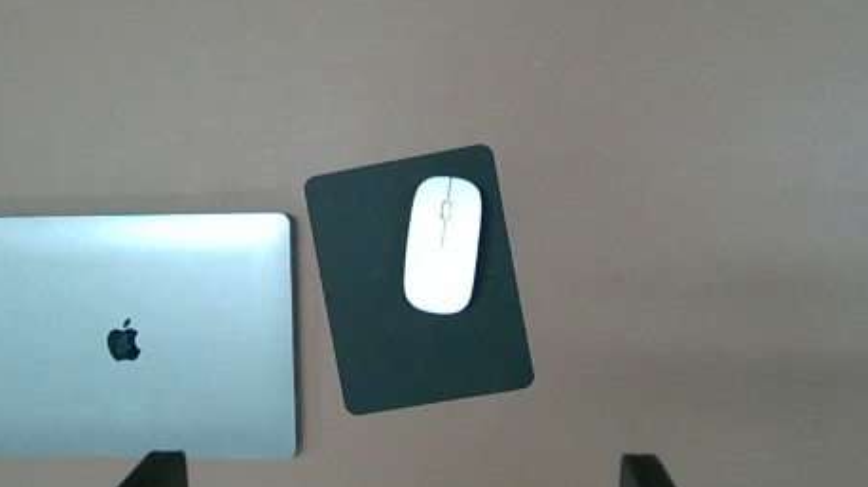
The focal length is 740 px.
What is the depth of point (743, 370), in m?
0.607
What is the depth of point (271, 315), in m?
0.627
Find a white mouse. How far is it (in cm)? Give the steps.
Pixel: (446, 215)
Endpoints: (435, 313), (450, 176)
Size in pixels = √((450 − 435)² + (313 − 176)²) = 138 px
Real size ≈ 11.5 cm
Distance from the camera = focal length × real size / size in pixels = 740 × 11.5 / 138 = 61.7 cm
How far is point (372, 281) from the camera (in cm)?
62.8
